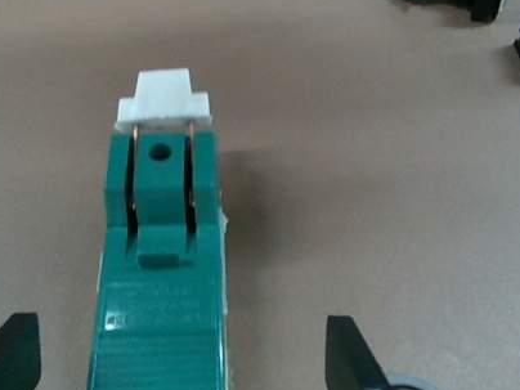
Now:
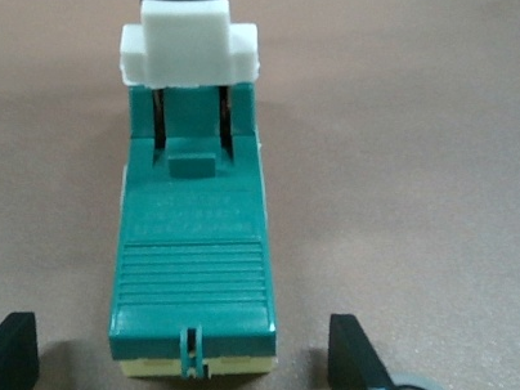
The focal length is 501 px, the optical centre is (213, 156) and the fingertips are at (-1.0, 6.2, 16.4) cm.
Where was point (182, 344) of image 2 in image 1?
out of view
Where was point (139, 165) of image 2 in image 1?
[114, 253]
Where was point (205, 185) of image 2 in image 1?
[170, 276]
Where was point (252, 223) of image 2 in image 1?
[210, 312]
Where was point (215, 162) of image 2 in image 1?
[179, 255]
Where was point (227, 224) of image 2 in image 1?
[188, 314]
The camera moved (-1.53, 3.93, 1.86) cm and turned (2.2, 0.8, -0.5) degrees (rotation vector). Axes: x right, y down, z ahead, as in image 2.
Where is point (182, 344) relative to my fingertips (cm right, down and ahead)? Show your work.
In image 1: out of view, so can't triangulate
Estimated depth ≈ 12.5 cm
Right of the camera = (x - centre x) · depth / focal length = (182 - 213) · 12.5 / 501 = -0.8 cm
Down from the camera = (y - centre y) · depth / focal length = (344 - 156) · 12.5 / 501 = 4.7 cm
From the fingertips = (right, down, depth) - fingertips = (-0.8, 4.7, 12.5) - (-1.0, 6.2, 16.4) = (0.2, -1.5, -3.9) cm
Would closing now pinch that exact spot? no
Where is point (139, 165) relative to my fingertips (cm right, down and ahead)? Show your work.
In image 1: (114, 253)
Lens distortion: small
Corrected for the turn = (114, 253) rotated by (-2.2, -0.8, 0.5) degrees = (105, 273)
Parallax in y = 273 - 165 = 108 px
Pixels from centre = 273 - 156 = 117 px
Depth = (focal length · move down - pixels from centre · move ahead) / parallax = (501 · 3.93 - 117 · 1.86) / 108 = (1968.93 - 217.62) / 108 = 1751.31 / 108 = 16.2 cm
Right of the camera = (x - centre x) · depth / focal length = (139 - 213) · 16.2 / 501 = -2.4 cm
Down from the camera = (y - centre y) · depth / focal length = (165 - 156) · 16.2 / 501 = 0.3 cm
From the fingertips = (right, down, depth) - fingertips = (-2.4, 0.3, 16.2) - (-1.0, 6.2, 16.4) = (-1.4, -5.9, -0.2) cm
Would closing now pinch that exact spot? no
